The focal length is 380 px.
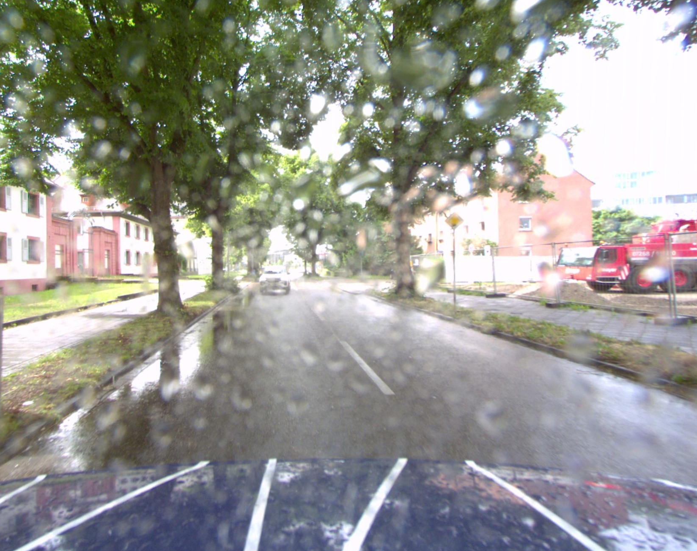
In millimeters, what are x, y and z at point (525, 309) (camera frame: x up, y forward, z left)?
(-1101, 14178, -5581)

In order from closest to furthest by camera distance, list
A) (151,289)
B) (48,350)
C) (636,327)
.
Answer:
(48,350), (636,327), (151,289)

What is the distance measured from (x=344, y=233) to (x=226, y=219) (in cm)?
3749

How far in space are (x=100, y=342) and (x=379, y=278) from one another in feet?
123

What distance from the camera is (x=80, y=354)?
6186mm

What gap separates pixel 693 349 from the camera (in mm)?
8211

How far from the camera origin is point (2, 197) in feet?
59.6

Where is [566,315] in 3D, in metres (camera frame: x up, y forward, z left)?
(-1.14, 12.61, -6.03)

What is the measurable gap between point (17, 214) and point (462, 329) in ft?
80.4

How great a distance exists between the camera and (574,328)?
10634mm

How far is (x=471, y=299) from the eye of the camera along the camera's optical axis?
57.7 ft

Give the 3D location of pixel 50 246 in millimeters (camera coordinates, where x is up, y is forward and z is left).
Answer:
(1963, 22587, 20186)

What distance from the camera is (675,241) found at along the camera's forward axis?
32.2ft

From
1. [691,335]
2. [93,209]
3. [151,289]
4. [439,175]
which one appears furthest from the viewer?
[93,209]

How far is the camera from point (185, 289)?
73.5 feet

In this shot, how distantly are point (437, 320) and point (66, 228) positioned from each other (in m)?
27.3

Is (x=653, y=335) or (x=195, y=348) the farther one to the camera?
(x=653, y=335)

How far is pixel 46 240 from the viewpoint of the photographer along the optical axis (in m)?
22.2

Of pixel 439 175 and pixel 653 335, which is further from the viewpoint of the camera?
pixel 439 175

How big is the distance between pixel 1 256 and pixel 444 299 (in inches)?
926

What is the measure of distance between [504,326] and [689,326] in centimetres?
347

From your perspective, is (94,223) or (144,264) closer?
(94,223)

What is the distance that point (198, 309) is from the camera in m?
12.7
